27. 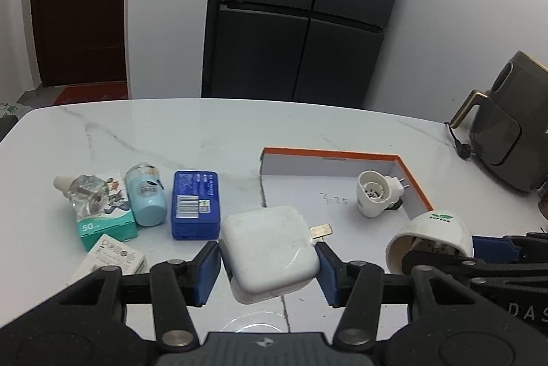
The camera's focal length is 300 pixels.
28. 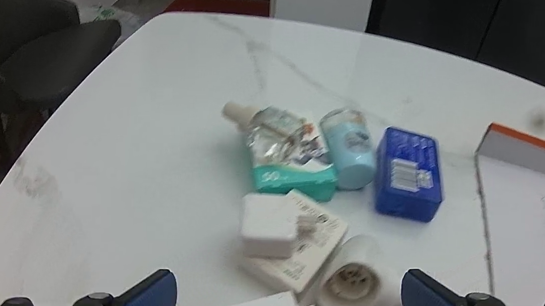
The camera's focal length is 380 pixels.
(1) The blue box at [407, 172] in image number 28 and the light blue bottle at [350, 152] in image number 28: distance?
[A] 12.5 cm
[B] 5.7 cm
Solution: B
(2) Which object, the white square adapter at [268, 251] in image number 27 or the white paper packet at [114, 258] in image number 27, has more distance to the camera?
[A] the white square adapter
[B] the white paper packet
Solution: B
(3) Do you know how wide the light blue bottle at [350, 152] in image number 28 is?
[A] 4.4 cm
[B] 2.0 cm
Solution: A
